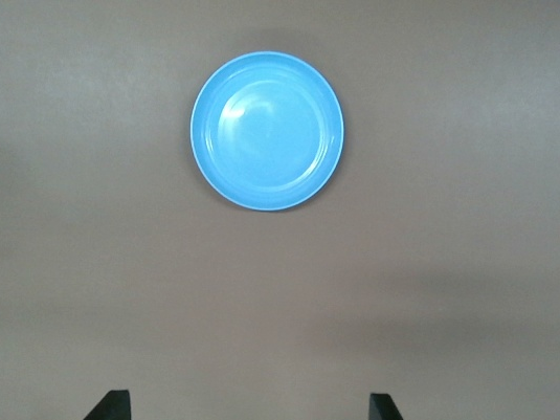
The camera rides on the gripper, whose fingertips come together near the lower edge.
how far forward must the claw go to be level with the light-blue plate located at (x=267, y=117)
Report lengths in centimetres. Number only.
39.7
